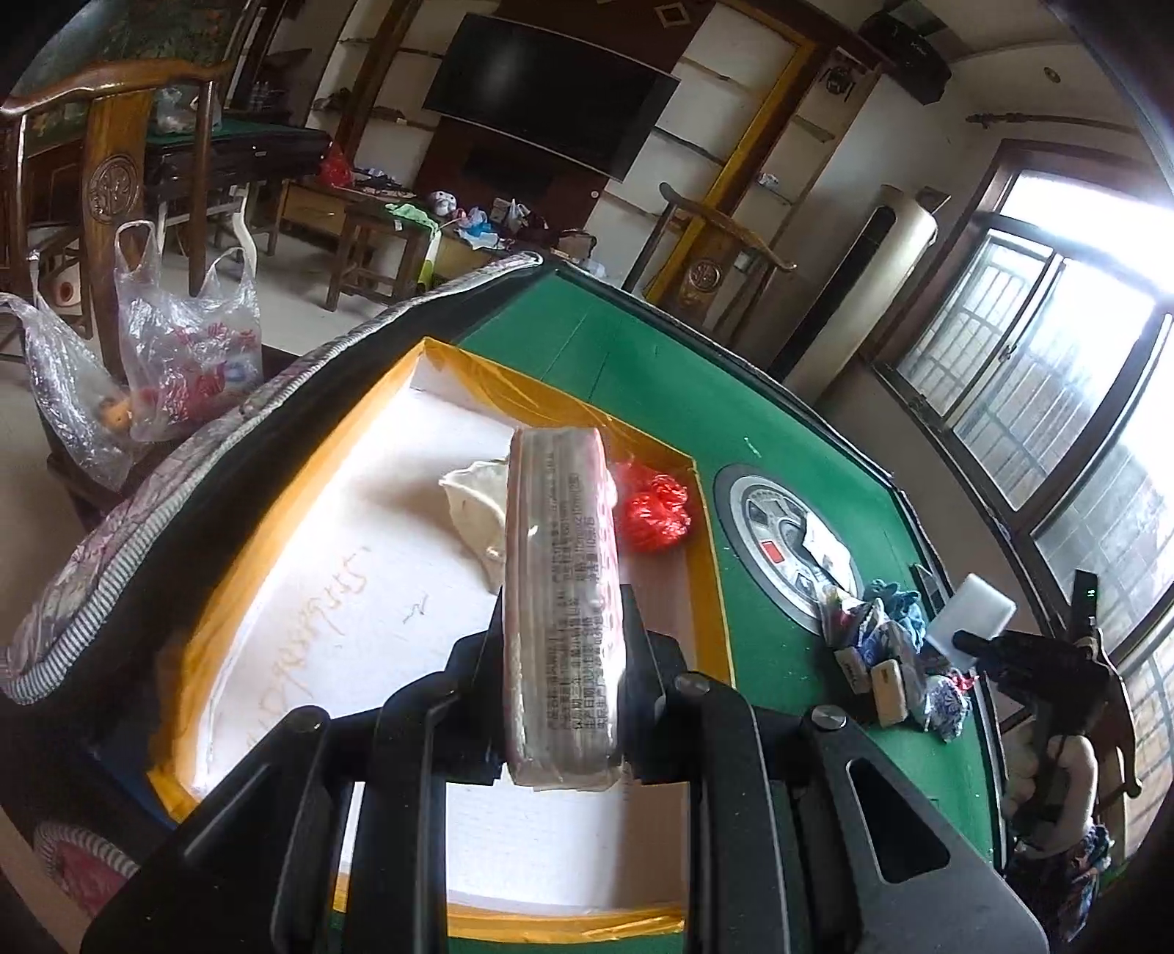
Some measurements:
### From the camera's view, to reach the flat plastic-wrapped tissue pack, which way must the yellow-rimmed white tray seen at <309, 588> travel horizontally?
right

### depth check: moving the flat plastic-wrapped tissue pack to the yellow-rimmed white tray seen at <309, 588>, does it go closer to the camera or farther from it?
farther

### The flat plastic-wrapped tissue pack narrower than 1 centimeter?
No

### i want the yellow-rimmed white tray seen at <309, 588> where the cream cloth seen at <478, 514> is. how far left/right, up/down and forward/back in camera terms? I need it in centimetres. Round it.
right 7, up 3, forward 6

